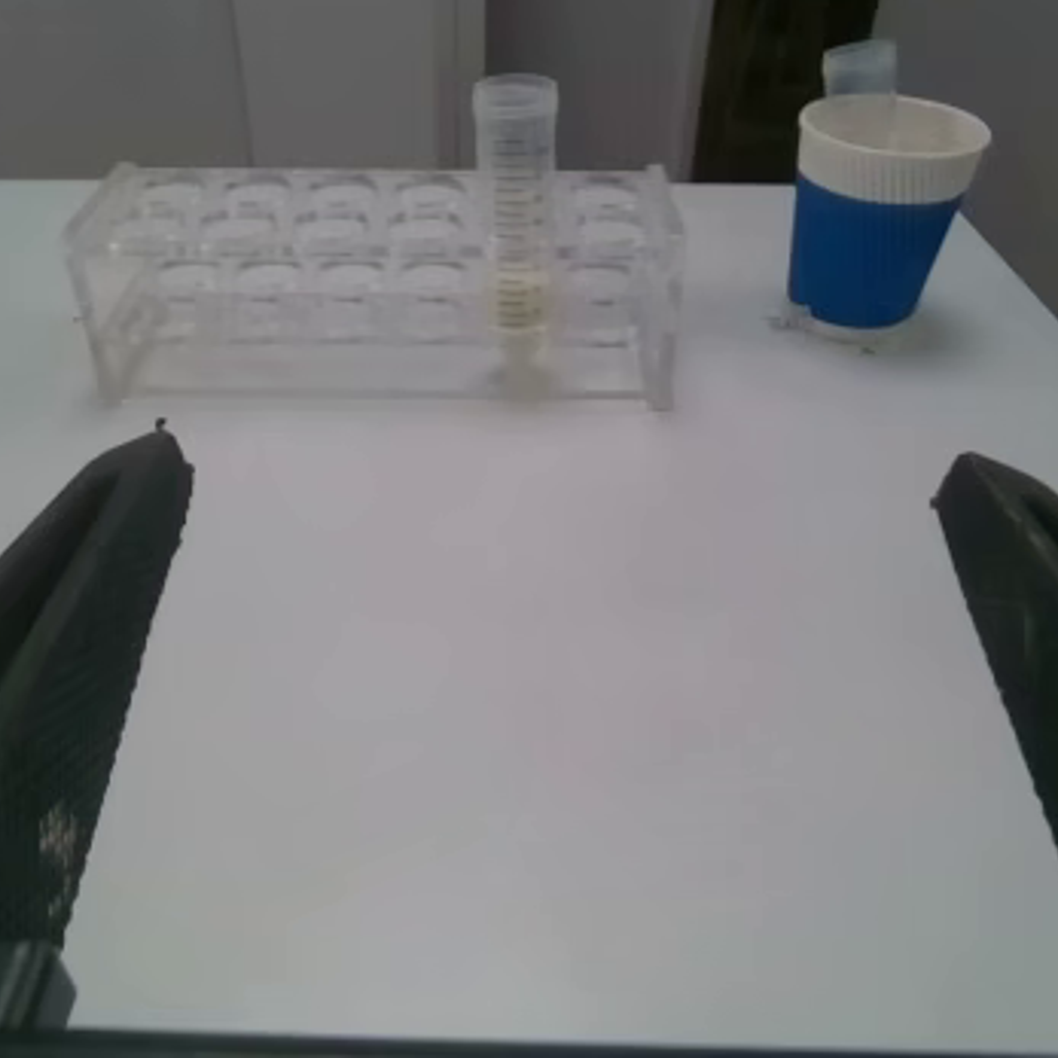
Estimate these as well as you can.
the blue-and-white paper cup observed depth ... 41.3 cm
the blue-and-white paper cup major axis length ... 10.3 cm
true width of the blue-and-white paper cup ... 6.2 cm
